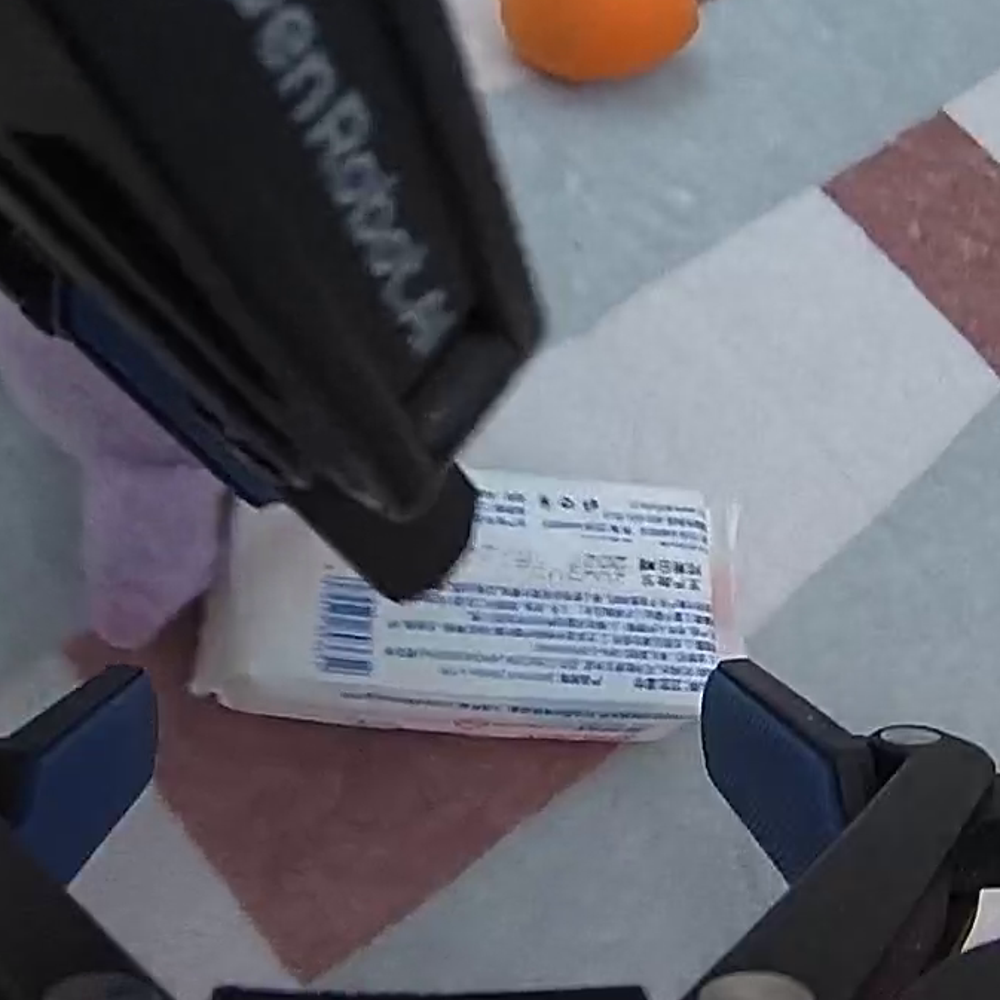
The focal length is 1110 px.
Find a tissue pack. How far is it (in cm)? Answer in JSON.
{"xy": [513, 611], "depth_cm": 17.2}
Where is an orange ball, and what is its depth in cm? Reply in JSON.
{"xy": [595, 0], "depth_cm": 24.0}
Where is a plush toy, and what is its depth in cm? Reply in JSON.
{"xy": [141, 522], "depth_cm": 16.9}
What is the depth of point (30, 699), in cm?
17.3
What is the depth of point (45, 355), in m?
0.169
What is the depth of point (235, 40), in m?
0.044
